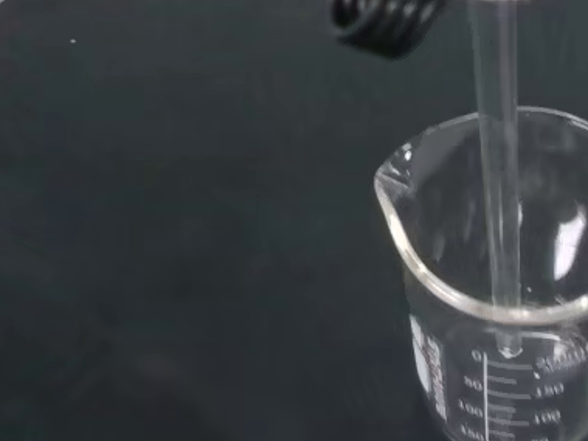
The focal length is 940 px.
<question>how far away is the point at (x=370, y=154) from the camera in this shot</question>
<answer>38 centimetres</answer>
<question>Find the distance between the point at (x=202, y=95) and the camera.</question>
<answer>42 centimetres</answer>
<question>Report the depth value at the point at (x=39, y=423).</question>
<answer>34 centimetres</answer>
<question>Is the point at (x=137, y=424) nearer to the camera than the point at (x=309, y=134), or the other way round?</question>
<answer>the point at (x=137, y=424)</answer>
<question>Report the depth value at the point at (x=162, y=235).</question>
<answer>38 centimetres</answer>
